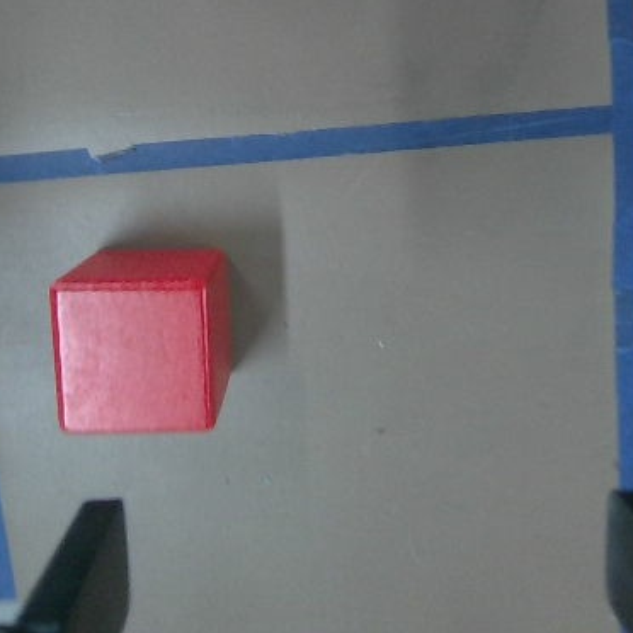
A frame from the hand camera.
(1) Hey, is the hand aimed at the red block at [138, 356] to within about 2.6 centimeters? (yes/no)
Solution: No.
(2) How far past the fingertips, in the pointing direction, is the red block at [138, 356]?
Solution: 0.081 meters more.
